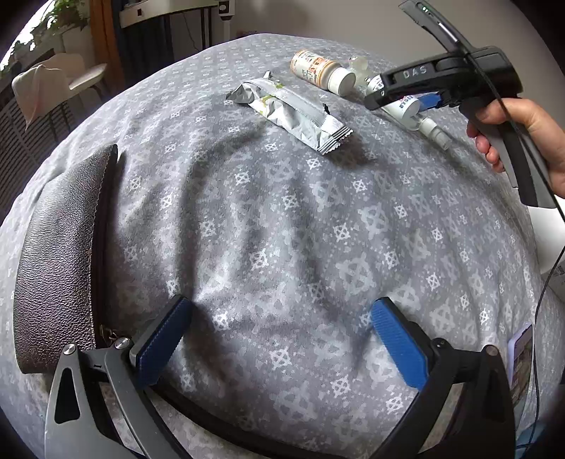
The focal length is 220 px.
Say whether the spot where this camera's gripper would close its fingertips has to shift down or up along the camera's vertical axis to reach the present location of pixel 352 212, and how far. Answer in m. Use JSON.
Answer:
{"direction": "up", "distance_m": 0.048}

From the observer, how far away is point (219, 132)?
6.17 inches

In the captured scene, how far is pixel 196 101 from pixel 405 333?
25.5cm

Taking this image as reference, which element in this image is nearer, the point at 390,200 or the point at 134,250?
the point at 134,250

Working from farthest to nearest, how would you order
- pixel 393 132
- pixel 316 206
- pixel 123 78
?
pixel 123 78
pixel 393 132
pixel 316 206

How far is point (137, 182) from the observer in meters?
0.130

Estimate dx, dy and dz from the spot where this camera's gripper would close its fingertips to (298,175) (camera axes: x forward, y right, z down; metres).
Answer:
(0.010, 0.013, -0.073)

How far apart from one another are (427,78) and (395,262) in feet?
0.455

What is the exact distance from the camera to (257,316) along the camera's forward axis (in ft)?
0.324

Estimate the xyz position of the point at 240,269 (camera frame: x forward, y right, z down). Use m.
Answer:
(0.108, -0.020, 0.019)

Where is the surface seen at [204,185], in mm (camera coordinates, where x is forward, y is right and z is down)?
(131, -48, -30)

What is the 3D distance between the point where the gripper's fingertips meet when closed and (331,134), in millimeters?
112

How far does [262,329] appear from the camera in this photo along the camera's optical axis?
96mm

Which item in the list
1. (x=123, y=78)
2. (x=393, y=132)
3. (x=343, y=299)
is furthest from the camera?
(x=123, y=78)

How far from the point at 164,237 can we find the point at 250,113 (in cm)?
13.2

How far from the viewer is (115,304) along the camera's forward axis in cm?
9.2

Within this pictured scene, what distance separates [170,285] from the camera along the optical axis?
0.331 feet

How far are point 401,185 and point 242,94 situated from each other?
0.164m

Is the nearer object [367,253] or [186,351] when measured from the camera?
[186,351]

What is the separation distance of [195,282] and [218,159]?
0.086 m

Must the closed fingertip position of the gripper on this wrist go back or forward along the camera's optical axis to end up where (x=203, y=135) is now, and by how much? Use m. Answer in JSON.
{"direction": "forward", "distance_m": 0.024}

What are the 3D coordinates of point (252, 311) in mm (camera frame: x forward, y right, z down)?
(100, -13, 38)

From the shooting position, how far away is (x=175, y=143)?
150 millimetres

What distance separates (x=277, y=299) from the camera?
10.3 cm

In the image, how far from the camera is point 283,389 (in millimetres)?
83

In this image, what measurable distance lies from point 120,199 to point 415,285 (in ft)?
0.671

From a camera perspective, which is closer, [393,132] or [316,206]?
[316,206]
